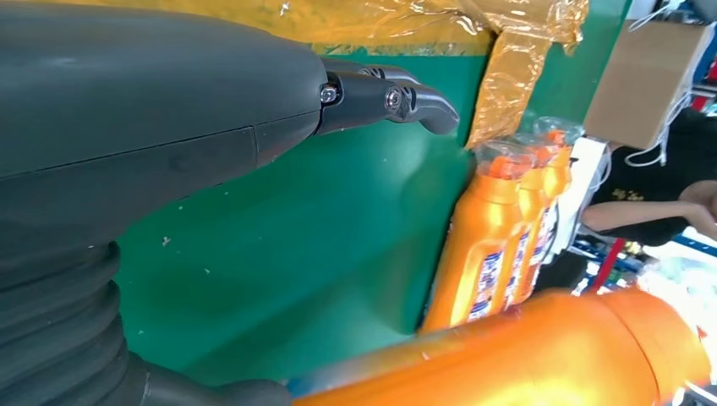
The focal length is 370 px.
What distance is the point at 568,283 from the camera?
910 millimetres

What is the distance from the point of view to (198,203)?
19.6 cm

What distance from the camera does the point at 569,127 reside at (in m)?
0.502

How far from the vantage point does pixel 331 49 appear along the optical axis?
22.2 cm
